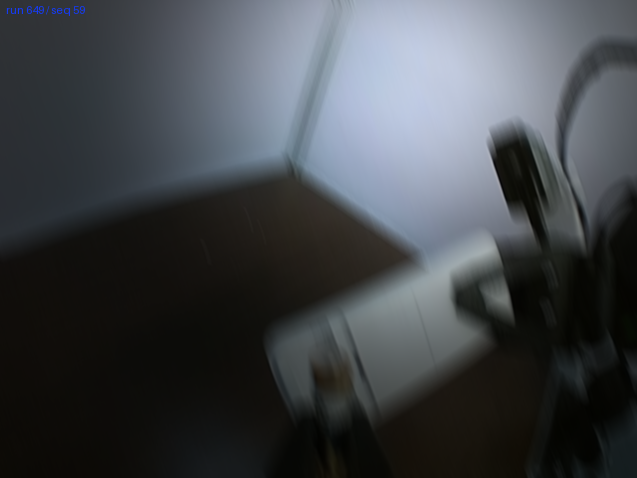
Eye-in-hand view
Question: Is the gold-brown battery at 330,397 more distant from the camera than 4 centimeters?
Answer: Yep.

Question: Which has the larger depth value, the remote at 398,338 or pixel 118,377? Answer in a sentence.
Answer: Comparing the remote at 398,338 with pixel 118,377, the object at greater depth is pixel 118,377.

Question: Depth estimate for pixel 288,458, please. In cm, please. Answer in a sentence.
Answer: The distance from the camera to pixel 288,458 is 6.5 centimeters.

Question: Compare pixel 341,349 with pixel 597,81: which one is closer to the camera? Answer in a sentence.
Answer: Measured from the camera, the closer of pixel 341,349 and pixel 597,81 is pixel 341,349.

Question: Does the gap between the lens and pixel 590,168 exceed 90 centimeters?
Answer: Nope.

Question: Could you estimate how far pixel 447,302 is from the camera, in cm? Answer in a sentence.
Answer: The camera sees pixel 447,302 at a depth of 15.2 centimeters.

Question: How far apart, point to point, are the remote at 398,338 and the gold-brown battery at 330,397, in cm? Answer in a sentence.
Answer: distance from the remote at 398,338 to the gold-brown battery at 330,397 is roughly 6.9 centimeters

